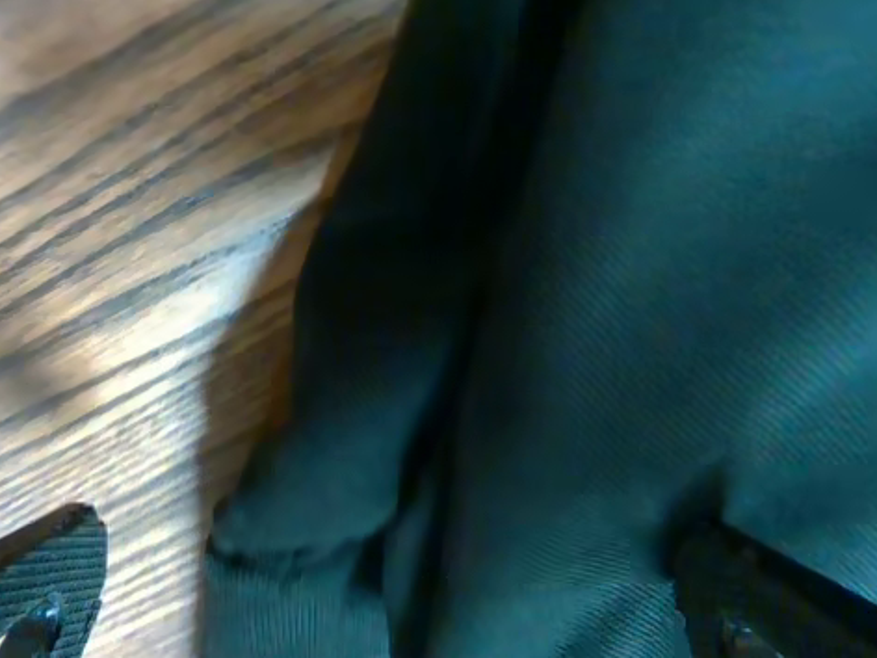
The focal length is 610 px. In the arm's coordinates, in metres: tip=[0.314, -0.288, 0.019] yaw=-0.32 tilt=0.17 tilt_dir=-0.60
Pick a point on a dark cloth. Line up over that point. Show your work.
Dark cloth: pixel (671, 268)
Going straight down, the gripper lands at: (379, 491)
Error right in the image: about 0.040 m
Error up in the image: about 0.043 m
Image right, in the arm's axes = (cos(yaw), sin(yaw)) = (cos(-0.32), sin(-0.32)) = (0.949, -0.315)
Image up, in the arm's axes = (-sin(yaw), cos(yaw)) = (0.315, 0.949)
Move = error right * image right + error up * image up = 0.040 * (0.949, -0.315) + 0.043 * (0.315, 0.949) = (0.052, 0.028) m
Target = tip + move = (0.314, -0.288) + (0.052, 0.028) = (0.366, -0.260) m
Length of the move = sqrt(0.052^2 + 0.028^2) = 0.059 m
Lined up before the move (within 0.02 m)? 0.059 >= 0.02, so no
